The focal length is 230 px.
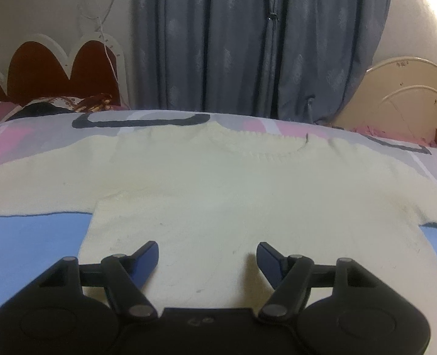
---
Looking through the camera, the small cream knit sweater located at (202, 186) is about 225 millimeters away.
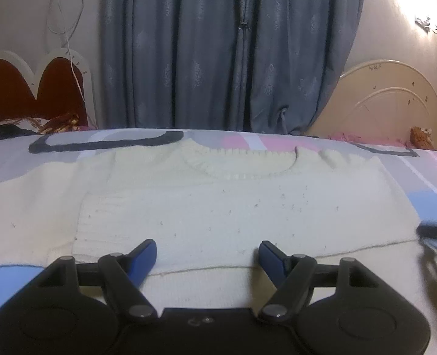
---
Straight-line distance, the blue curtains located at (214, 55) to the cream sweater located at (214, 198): 1048 millimeters.
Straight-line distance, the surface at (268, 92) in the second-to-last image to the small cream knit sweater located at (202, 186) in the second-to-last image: 1079 millimeters.
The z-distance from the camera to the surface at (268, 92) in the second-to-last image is 1152 millimeters.
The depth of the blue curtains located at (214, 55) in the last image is 1033 millimeters.
